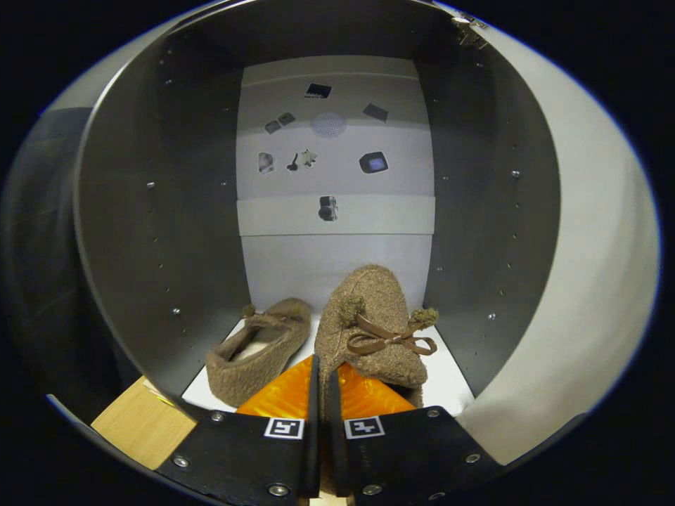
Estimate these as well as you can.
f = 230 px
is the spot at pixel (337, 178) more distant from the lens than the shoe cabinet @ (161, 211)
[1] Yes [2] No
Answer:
1
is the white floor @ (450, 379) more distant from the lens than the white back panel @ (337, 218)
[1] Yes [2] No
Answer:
2
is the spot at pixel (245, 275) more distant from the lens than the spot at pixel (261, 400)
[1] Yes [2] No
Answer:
1
